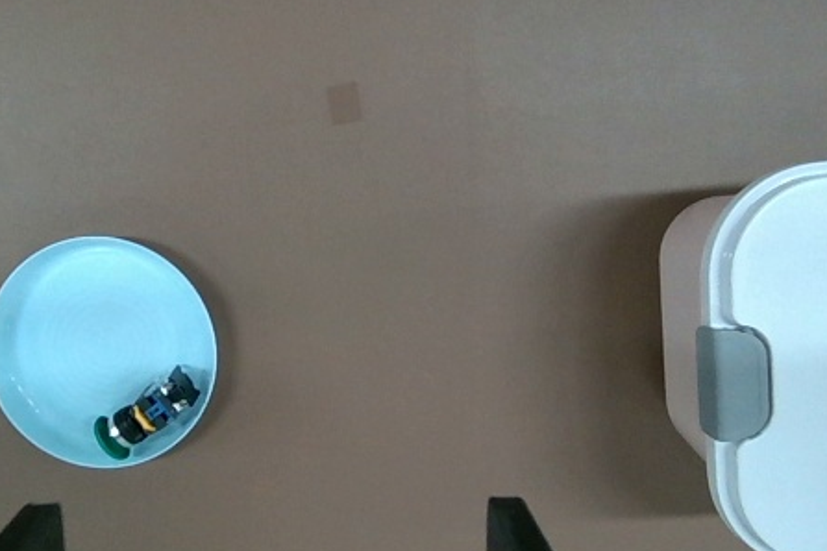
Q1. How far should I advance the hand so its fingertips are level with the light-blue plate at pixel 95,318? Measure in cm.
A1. About 40.7 centimeters.

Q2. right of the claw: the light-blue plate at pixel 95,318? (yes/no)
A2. No.

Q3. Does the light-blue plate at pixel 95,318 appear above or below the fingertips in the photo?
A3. Above.

